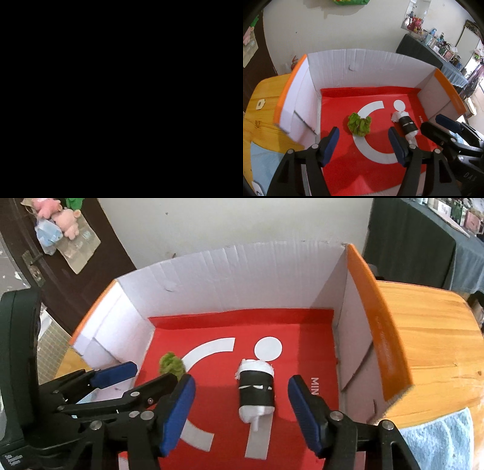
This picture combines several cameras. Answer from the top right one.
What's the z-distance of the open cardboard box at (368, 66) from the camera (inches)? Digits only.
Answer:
6.1
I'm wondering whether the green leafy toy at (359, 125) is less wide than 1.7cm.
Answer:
No
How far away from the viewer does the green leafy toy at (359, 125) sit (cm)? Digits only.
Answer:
14.5
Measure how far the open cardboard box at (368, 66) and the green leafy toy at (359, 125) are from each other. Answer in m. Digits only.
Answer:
0.102
